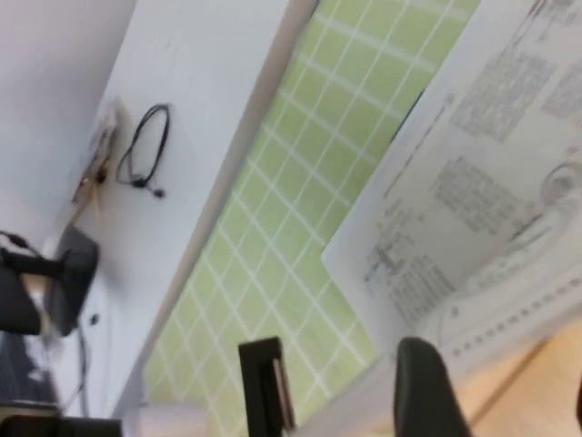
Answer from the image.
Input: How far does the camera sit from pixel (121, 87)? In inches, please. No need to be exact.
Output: About 40 in
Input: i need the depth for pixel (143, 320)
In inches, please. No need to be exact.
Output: About 27 in
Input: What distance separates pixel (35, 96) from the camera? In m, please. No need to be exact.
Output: About 1.16 m
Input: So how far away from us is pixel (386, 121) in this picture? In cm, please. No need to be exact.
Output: About 44 cm
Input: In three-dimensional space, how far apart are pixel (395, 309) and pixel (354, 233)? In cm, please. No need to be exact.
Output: About 8 cm
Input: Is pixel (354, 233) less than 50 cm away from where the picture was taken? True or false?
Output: True
